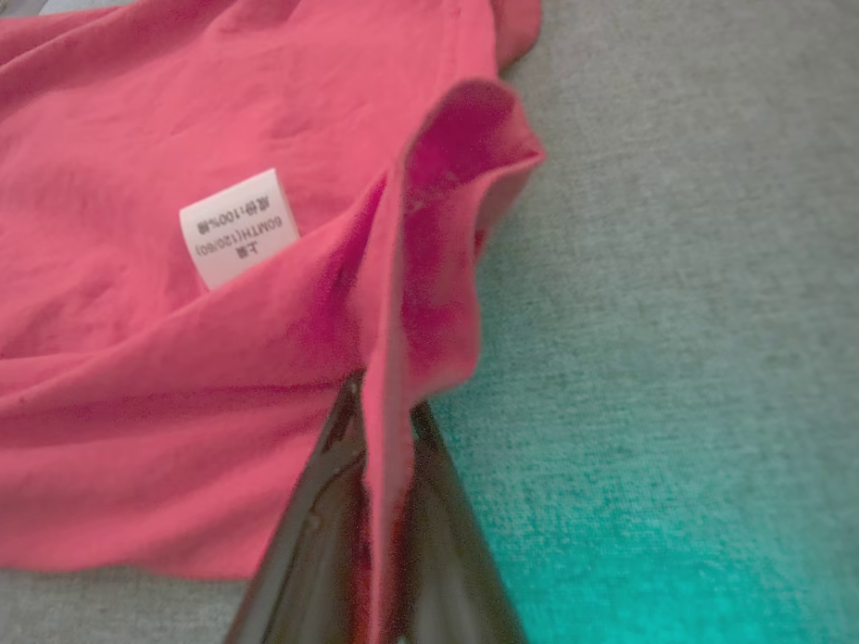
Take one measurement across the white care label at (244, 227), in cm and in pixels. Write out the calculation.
Physical size ≈ 2.5 cm
Endpoints: (190, 253), (288, 207)
Size in the image = √((288 − 190)² + (253 − 207)²) = 108 px
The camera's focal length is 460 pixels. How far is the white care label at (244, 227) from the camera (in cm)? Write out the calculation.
Depth = focal length × physical size ÷ size in the image = 460 × 2.5 ÷ 108 = 10.6 cm
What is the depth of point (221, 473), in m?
0.099
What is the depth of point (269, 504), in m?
0.091
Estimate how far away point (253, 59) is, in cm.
14.6
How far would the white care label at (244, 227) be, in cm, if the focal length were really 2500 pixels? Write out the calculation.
Depth = focal length × physical size ÷ size in the image = 2500 × 2.5 ÷ 108 = 57.9 cm
